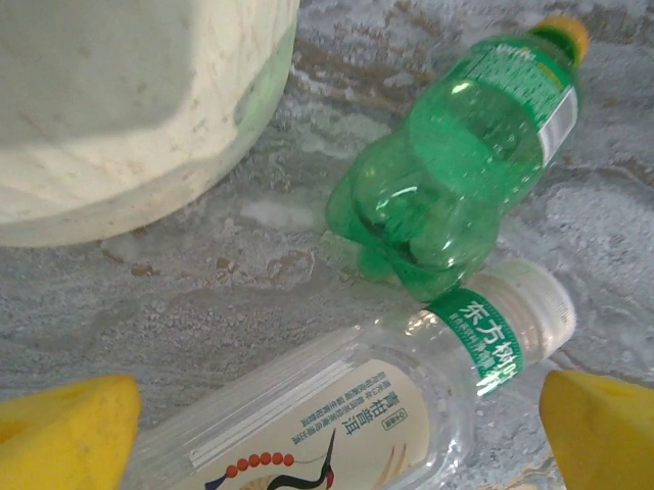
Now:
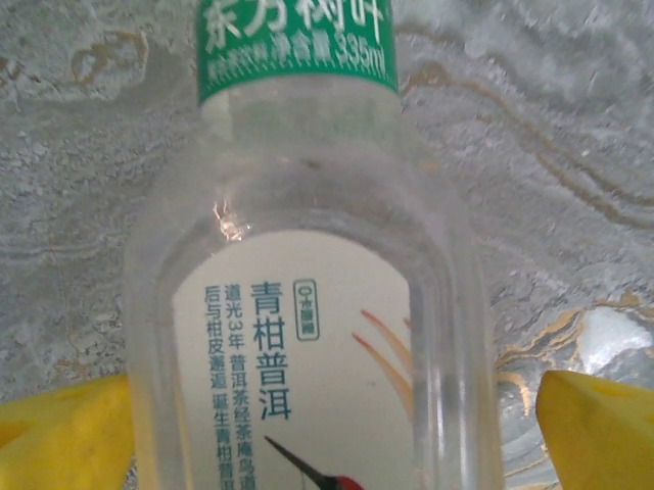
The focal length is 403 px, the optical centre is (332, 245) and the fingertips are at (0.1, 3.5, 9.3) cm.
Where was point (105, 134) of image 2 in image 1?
[282, 310]
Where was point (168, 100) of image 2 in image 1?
[323, 293]
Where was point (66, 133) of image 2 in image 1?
[258, 308]
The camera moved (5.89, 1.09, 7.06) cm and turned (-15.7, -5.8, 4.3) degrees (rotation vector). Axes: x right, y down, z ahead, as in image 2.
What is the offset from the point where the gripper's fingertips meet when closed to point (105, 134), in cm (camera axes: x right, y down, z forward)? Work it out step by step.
Match in image 1: (282, 310)
Lens distortion: small
Without the rotation = (282, 310) rotated by (15.7, 5.8, -4.3) degrees = (324, 201)
Parallax in x = 324 - 105 = 219 px
Pixels from centre = 324 - 332 = -8 px
Depth = (focal length * move right - pixels from centre * move ahead) / parallax = (403 * 5.89 - (-8) * 7.06) / 219 = (2373.67 - (-56.48)) / 219 = 2430.15 / 219 = 11.1 cm
Right of the camera = (x - centre x) * depth / focal length = (105 - 332) * 11.1 / 403 = -6.3 cm
Down from the camera = (y - centre y) * depth / focal length = (134 - 245) * 11.1 / 403 = -3.1 cm
From the fingertips = (right, down, depth) - fingertips = (-6.3, -3.1, 11.1) - (0.1, 3.5, 9.3) = (-6.4, -6.6, 1.8) cm
Between the fingers? no
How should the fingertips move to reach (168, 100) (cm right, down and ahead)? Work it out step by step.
Match in image 1: (323, 293)
Lens distortion: small
Without the rotation = (323, 293) rotated by (15.7, 5.8, -4.3) degrees = (364, 181)
Parallax in x = 364 - 168 = 196 px
Pixels from centre = 364 - 332 = 32 px
Depth = (focal length * move right - pixels from centre * move ahead) / parallax = (403 * 5.89 - 32 * 7.06) / 196 = (2373.67 - 225.92) / 196 = 2147.75 / 196 = 11.0 cm
Right of the camera = (x - centre x) * depth / focal length = (168 - 332) * 11.0 / 403 = -4.5 cm
Down from the camera = (y - centre y) * depth / focal length = (100 - 245) * 11.0 / 403 = -4.0 cm
From the fingertips = (right, down, depth) - fingertips = (-4.5, -4.0, 11.0) - (0.1, 3.5, 9.3) = (-4.6, -7.5, 1.7) cm
Between the fingers? no
